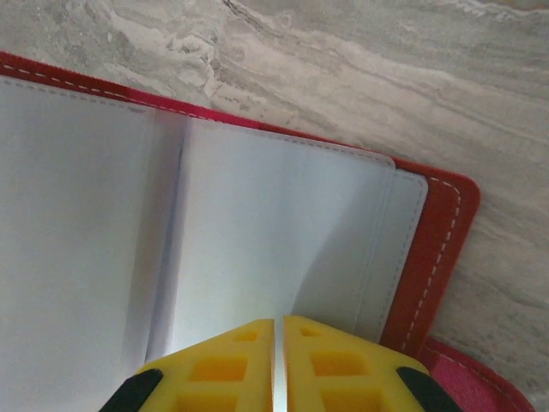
### What's nearer the camera in this picture, the spot at (160,28) or the spot at (423,132)?
[1] the spot at (160,28) [2] the spot at (423,132)
2

### What's nearer the camera in this picture, the spot at (519,189) or the spot at (141,155)?
[1] the spot at (519,189) [2] the spot at (141,155)
1

### How far are the spot at (160,28) and the spot at (519,189) from each other?
[1] 2.6 centimeters [2] 11.2 centimeters [3] 6.9 centimeters [4] 4.2 centimeters
2

